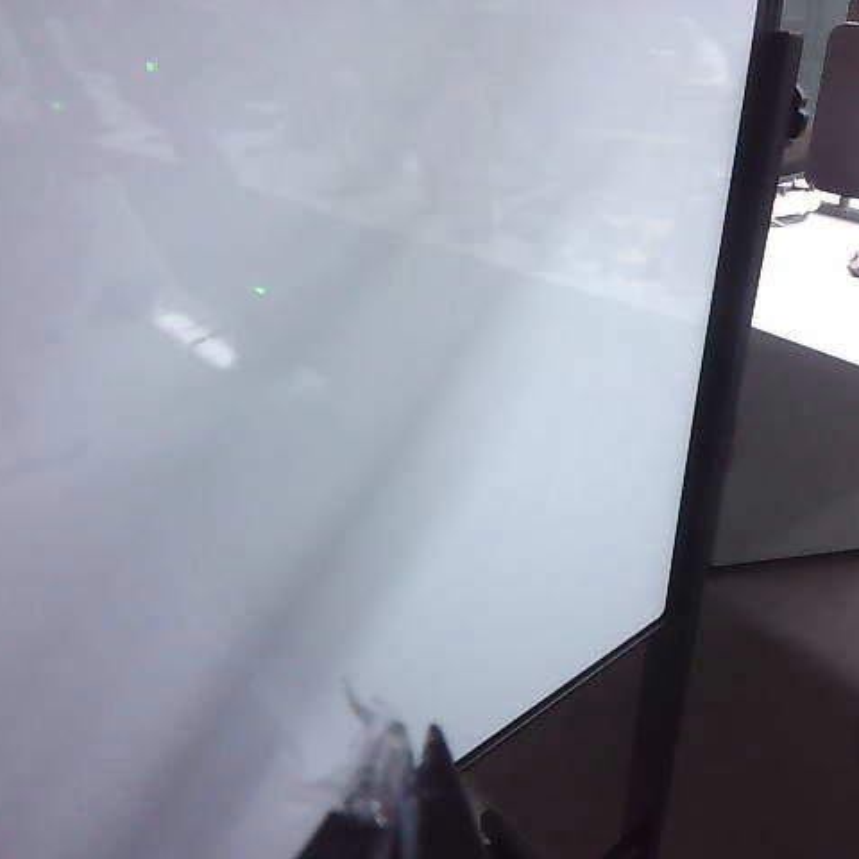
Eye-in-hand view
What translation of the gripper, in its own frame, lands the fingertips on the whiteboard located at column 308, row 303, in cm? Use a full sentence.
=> It's 7.5 centimeters to the left, 4.8 centimeters down and 28.4 centimeters forward.
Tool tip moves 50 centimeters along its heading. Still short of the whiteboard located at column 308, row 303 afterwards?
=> no
